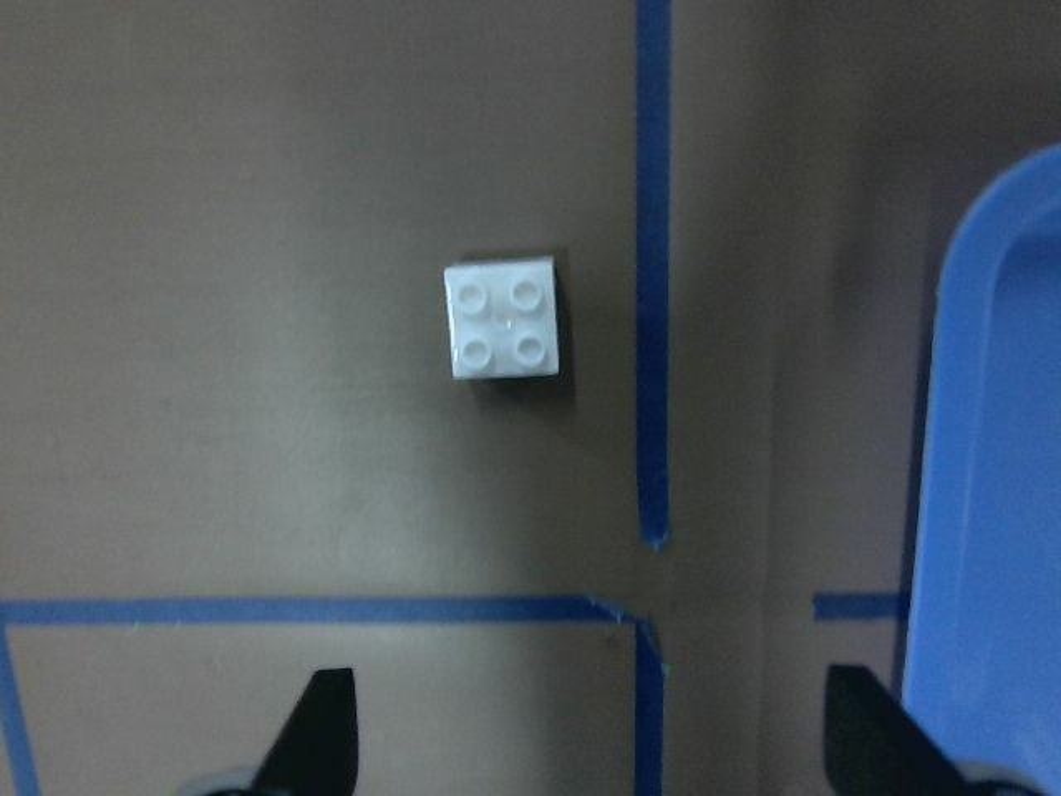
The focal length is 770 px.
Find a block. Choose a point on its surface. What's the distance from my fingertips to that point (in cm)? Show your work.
Where the fingertips would meet: at (594, 676), depth ≈ 16.0 cm
Block: at (499, 302), depth ≈ 23.4 cm
Forward = object depth - fingertip depth = 23.4 - 16.0 = 7.4 cm
Right of the fingertips ≈ -2.3 cm
Down from the fingertips ≈ -8.7 cm
Distance = √(forward² + right² + down²) = √(7.4² + (-2.3)² + (-8.7)²) = 11.7 cm
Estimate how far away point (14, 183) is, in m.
0.24
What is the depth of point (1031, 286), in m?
0.23
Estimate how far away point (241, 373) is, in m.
0.25
